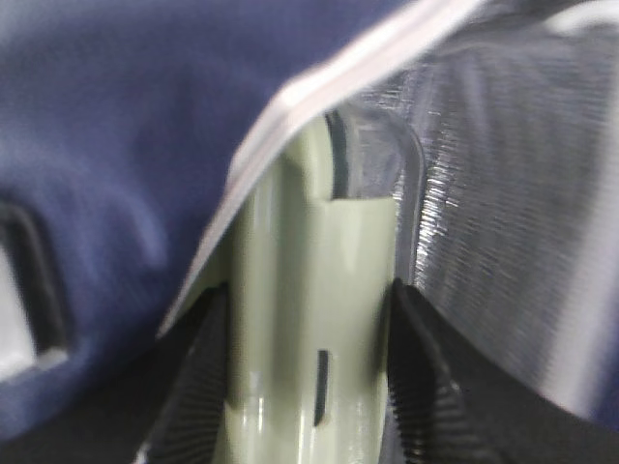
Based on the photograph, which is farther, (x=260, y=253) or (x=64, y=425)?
(x=260, y=253)

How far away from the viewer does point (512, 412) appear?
0.219ft

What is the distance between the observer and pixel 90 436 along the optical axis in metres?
0.061

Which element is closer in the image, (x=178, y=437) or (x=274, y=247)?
(x=178, y=437)

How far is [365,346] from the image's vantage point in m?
0.099

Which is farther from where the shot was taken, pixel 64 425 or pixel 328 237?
pixel 328 237

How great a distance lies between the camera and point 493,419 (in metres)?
0.065

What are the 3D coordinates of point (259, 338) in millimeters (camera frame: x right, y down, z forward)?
(-11, 27, 103)

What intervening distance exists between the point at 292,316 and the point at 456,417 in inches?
1.56

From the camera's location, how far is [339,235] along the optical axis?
0.308 feet

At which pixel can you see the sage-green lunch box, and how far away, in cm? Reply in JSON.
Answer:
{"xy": [310, 289], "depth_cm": 9.5}

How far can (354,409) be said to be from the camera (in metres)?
0.099

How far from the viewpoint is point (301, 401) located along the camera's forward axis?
0.327 feet

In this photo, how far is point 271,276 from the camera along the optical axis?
10.1 centimetres

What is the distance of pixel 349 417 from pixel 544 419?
0.044m

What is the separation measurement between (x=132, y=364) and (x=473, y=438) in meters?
0.055

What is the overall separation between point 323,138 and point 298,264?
26 mm

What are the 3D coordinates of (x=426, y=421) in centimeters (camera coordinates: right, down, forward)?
(2.0, 3.7, 8.5)
